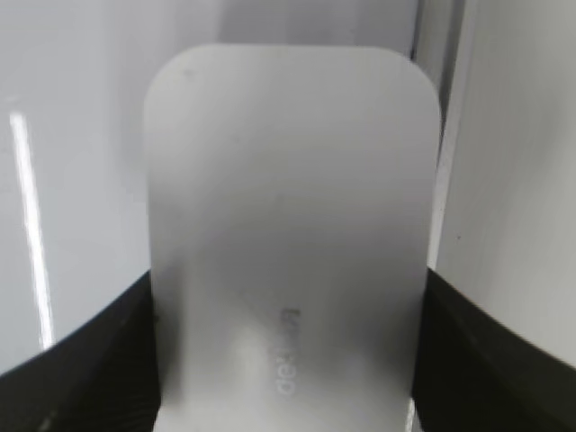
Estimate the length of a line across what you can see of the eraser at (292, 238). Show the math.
Actual span ≈ 6.1 cm
Opposite edges: (150, 238), (427, 238)
Span in the image = 427 - 150 = 277 px
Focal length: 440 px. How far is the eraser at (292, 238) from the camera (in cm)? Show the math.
Depth = focal length · actual span / span in the image = 440 · 6.1 / 277 = 9.7 cm
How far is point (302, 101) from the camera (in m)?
0.091
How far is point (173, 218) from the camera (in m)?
0.096
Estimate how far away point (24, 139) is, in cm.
16.5
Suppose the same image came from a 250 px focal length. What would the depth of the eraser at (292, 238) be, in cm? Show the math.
Depth = focal length · actual span / span in the image = 250 · 6.1 / 277 = 5.5 cm
